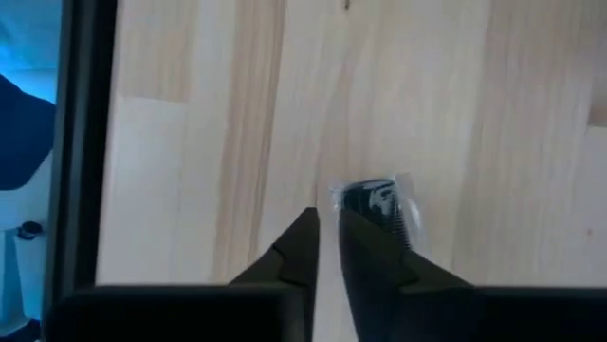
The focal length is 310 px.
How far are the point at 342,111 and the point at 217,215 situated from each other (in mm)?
83

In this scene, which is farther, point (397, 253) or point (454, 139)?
point (454, 139)

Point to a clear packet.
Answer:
(377, 205)

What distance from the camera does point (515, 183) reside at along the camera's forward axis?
138mm

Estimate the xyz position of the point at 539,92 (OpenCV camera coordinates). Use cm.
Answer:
(10.6, -3.5, 13.5)

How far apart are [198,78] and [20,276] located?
4.559 feet

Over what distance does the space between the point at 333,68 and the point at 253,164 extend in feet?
0.20

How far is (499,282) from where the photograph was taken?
0.14 metres

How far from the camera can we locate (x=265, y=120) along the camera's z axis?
6.07 inches

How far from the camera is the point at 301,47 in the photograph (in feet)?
0.49

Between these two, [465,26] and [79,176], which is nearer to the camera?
[465,26]

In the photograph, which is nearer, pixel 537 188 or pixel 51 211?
pixel 537 188

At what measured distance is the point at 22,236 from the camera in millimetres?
1086

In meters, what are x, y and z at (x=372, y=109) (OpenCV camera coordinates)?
(0.033, -0.029, 0.146)

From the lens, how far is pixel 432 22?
0.460ft

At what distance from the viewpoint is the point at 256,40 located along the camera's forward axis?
153 mm

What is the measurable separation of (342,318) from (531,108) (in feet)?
0.43

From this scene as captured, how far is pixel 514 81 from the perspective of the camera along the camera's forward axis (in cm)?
13.6
